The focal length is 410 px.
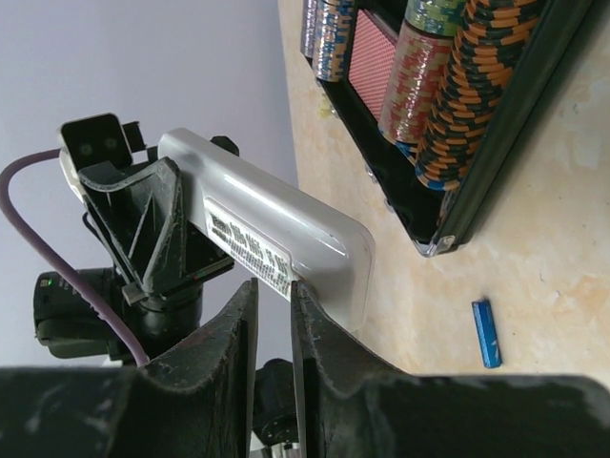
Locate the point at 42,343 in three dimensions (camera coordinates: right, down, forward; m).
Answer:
(-0.193, 0.084, 0.291)

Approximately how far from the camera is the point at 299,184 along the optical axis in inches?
27.92

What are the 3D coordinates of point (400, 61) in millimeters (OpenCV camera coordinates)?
(55, -97, 241)

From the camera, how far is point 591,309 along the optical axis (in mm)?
201

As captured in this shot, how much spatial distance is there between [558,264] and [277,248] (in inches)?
6.03

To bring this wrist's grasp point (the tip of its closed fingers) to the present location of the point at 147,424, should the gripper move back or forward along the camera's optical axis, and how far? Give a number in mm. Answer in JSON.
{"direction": "back", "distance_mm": 113}

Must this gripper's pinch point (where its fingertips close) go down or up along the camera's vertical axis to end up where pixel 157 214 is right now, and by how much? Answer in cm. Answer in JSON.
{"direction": "up", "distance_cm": 2.9}

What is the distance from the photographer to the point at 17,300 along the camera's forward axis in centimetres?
66.8

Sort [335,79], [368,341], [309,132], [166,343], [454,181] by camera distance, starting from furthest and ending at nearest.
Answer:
1. [309,132]
2. [368,341]
3. [335,79]
4. [166,343]
5. [454,181]

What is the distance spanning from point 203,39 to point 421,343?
58.5 centimetres

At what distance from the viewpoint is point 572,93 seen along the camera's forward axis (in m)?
0.193

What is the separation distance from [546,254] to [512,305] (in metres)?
0.045

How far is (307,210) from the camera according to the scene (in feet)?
0.484

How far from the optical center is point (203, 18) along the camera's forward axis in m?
0.673

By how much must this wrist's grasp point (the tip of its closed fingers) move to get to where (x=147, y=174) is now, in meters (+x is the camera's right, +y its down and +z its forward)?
(-0.065, -0.048, 0.048)

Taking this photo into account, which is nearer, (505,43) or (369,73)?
(505,43)

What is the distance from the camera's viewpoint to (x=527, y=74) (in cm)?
17.6

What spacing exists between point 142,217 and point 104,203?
0.172 ft

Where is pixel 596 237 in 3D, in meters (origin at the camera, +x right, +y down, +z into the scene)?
(0.133, 0.004, 0.193)

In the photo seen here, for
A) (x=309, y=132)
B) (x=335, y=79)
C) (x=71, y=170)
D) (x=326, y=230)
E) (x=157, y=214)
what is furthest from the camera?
(x=309, y=132)

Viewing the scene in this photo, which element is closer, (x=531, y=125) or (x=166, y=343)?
(x=531, y=125)

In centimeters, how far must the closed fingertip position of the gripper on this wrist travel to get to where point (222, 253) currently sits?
10.5

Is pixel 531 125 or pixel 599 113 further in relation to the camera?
pixel 531 125

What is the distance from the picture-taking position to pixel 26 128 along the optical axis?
0.629 meters

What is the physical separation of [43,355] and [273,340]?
0.412 meters

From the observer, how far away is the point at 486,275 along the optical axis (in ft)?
0.893

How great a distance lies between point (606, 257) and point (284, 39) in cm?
58.3
